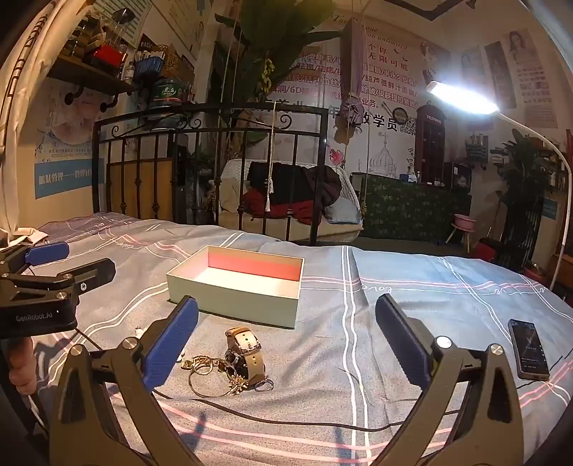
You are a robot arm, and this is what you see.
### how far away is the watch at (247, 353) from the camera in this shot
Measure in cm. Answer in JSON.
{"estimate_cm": 17.1}

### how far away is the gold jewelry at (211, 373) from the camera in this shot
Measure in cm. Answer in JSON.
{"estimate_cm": 18.7}

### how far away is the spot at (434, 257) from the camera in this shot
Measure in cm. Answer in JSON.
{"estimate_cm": 55.1}

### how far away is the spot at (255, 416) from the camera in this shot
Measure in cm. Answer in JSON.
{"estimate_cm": 13.5}

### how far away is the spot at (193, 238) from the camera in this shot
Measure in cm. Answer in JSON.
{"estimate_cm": 53.3}

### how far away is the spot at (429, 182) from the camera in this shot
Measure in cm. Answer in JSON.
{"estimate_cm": 262.6}

